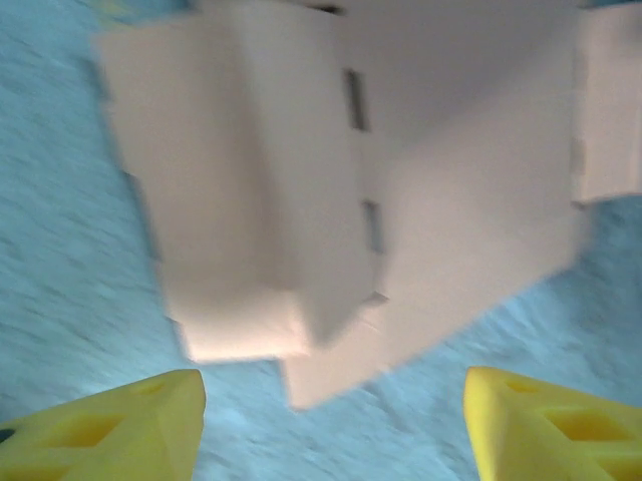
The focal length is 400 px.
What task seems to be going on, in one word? Folding
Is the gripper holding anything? No, the yellow fingers are open with nothing gripped between them.
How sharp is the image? The image is rather blurry, with soft edges throughout.
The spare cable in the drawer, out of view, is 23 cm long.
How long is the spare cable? 23 cm
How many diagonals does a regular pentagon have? A regular pentagon has five diagonals.
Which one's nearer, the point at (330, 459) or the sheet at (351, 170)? The sheet at (351, 170)
